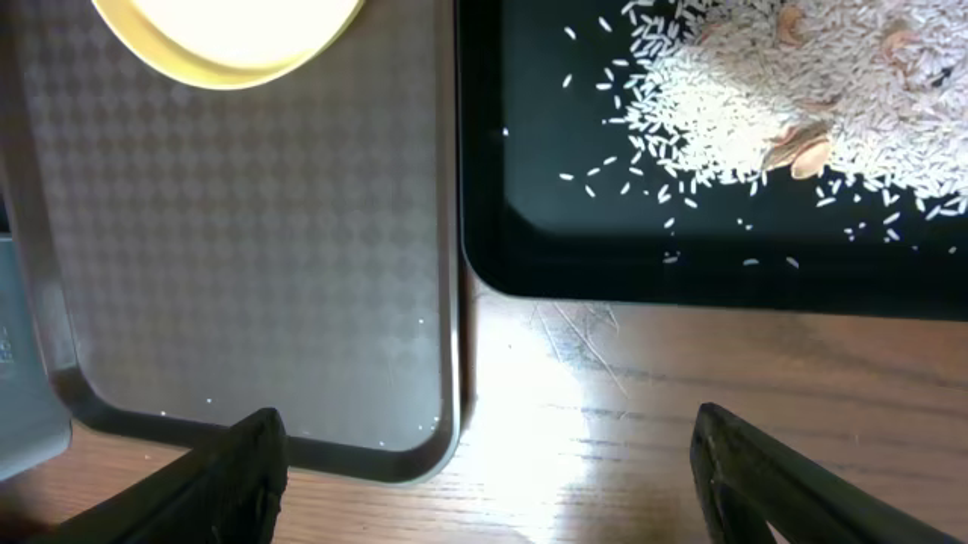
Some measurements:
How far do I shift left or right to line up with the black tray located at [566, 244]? 0.042 m right
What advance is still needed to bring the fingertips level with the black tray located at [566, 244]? around 0.153 m
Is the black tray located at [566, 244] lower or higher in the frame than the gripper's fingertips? higher
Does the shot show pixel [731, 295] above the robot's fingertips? yes
